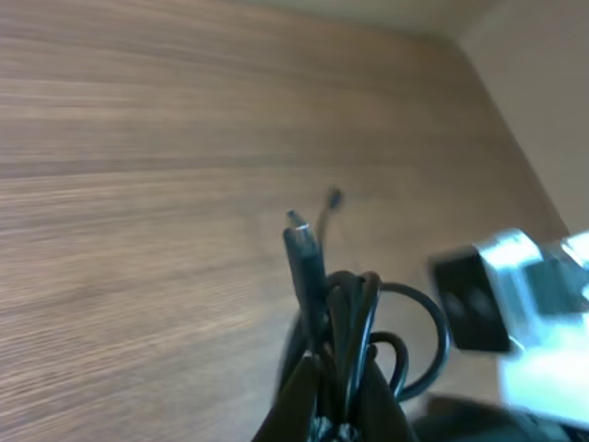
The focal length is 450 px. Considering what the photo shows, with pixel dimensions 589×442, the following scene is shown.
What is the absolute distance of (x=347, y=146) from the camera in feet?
1.781

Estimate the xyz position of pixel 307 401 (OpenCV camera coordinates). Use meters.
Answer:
(0.002, 0.029, 0.072)

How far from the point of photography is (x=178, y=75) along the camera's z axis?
0.466 meters

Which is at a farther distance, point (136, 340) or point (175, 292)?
point (175, 292)

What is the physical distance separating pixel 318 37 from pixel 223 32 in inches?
5.93

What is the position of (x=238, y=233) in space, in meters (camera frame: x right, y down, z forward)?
(-0.049, 0.011, 0.413)

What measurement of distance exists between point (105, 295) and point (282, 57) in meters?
0.363

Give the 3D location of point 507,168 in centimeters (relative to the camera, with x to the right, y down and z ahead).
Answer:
(35.6, -8.8, 71.5)

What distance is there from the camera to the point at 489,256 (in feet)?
0.526

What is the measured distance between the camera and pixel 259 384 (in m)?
0.357

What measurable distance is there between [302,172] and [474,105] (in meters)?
0.438

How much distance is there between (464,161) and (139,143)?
18.45 inches

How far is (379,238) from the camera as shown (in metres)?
0.495

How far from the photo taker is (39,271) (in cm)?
32.3

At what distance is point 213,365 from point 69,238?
0.142m

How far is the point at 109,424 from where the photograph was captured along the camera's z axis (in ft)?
0.985

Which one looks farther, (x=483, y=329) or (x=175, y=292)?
(x=175, y=292)

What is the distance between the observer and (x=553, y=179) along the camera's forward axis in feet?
2.411

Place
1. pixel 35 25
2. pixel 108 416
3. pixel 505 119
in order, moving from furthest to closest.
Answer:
pixel 505 119 > pixel 35 25 > pixel 108 416

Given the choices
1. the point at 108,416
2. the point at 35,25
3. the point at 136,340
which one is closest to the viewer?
the point at 108,416

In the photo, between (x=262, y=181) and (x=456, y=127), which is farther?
(x=456, y=127)

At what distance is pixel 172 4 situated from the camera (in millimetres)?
508

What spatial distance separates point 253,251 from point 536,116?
60.8 cm
